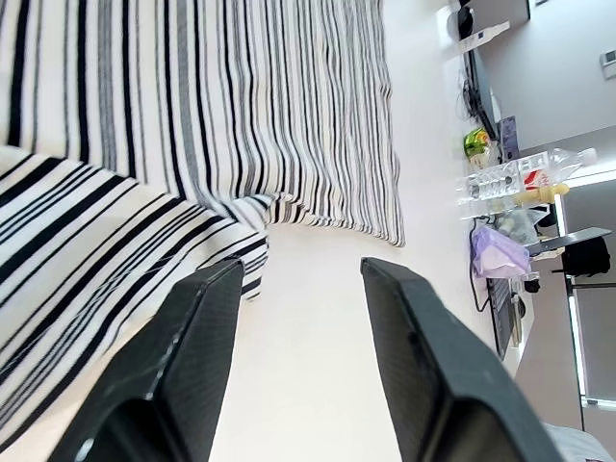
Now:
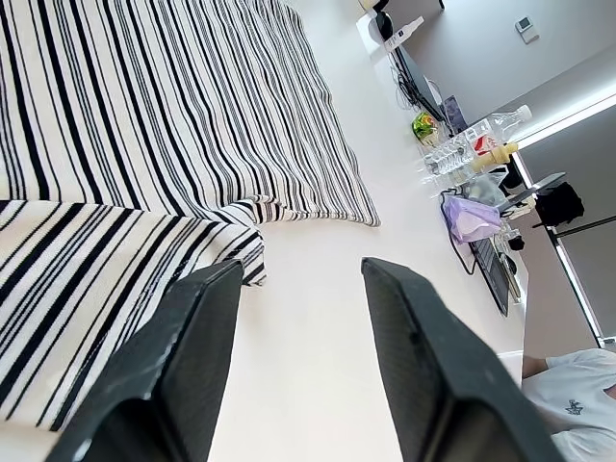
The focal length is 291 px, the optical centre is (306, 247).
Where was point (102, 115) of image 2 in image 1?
[122, 55]
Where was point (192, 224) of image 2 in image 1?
[192, 212]
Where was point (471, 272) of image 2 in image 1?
[481, 309]
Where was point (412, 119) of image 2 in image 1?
[466, 133]
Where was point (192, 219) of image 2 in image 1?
[193, 206]
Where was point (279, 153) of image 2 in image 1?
[318, 146]
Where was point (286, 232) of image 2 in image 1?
[301, 237]
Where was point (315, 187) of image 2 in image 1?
[346, 192]
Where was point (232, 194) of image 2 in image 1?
[251, 185]
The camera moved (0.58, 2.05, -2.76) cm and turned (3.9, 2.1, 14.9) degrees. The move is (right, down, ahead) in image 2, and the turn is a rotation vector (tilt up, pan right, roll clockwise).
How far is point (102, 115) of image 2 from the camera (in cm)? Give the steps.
Same point in image 1: (122, 55)
Lens distortion: small
Without the rotation = (122, 55) rotated by (-3.9, -2.1, -14.9) degrees = (73, 131)
Parallax in x = 73 − 102 = -29 px
Pixels from centre = 73 − 306 = -233 px
Depth = (focal length × move right − pixels from centre × move ahead) / parallax = (291 × 0.58 − (-233) × (-2.76)) / (-29) = (168.78 − 643.08) / (-29) = -474.3 / (-29) = 16.4 cm
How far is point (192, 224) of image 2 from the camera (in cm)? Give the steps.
Same point in image 1: (192, 212)
Lens distortion: small
Without the rotation = (192, 212) rotated by (-3.9, -2.1, -14.9) degrees = (177, 264)
Parallax in y = 264 − 224 = 40 px
Pixels from centre = 264 − 247 = 17 px
Depth = (focal length × move down − pixels from centre × move ahead) / parallax = (291 × 2.05 − 17 × (-2.76)) / 40 = (596.55 − (-46.92)) / 40 = 643.47 / 40 = 16.1 cm
